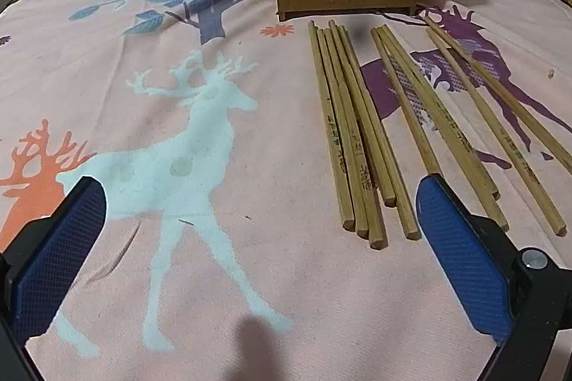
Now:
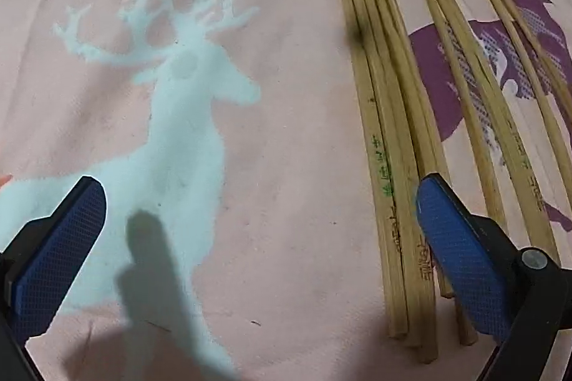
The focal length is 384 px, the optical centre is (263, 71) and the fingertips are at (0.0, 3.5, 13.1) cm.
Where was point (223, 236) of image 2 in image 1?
[230, 173]
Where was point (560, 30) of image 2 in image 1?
[494, 46]
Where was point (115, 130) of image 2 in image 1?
[167, 127]
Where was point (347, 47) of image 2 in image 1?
[315, 77]
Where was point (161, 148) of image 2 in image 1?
[195, 133]
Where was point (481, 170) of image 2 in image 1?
[415, 134]
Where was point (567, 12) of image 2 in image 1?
[505, 34]
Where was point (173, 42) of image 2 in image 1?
[204, 84]
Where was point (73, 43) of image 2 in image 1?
[140, 89]
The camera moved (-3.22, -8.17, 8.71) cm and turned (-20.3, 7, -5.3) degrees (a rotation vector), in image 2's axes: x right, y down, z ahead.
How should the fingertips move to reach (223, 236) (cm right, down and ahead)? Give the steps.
Match in image 1: (230, 173)
Lens distortion: noticeable, but triangulation still works here
With the camera's turn undone = (230, 173) rotated by (20.3, -7, 5.3) degrees = (180, 30)
Disparity in y = 30 − 236 = -206 px
Pixels from centre = 30 − 71 = -41 px
Depth = (focal length × move down − pixels from centre × move ahead) / disparity = (384 × (-8.17) − (-41) × 8.71) / (-206) = (-3137.28 − (-357.11)) / (-206) = -2780.17 / (-206) = 13.5 cm
Right of the camera ≈ -1.5 cm
Down from the camera ≈ 6.2 cm
Offset = (right, down, depth) − fingertips = (-1.5, 6.2, 13.5) − (0.0, 3.5, 13.1) = (-1.5, 2.7, 0.4) cm
Is that point where the fingertips would close? no
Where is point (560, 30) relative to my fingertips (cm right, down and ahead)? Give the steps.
Match in image 1: (494, 46)
Lens distortion: too large to triangulate
Depth ≈ 20.6 cm
Right of the camera ≈ 20.6 cm
Down from the camera ≈ -2.9 cm
Offset = (right, down, depth) − fingertips = (20.6, -2.9, 20.6) − (0.0, 3.5, 13.1) = (20.6, -6.4, 7.5) cm
Is that point where the fingertips would close? no
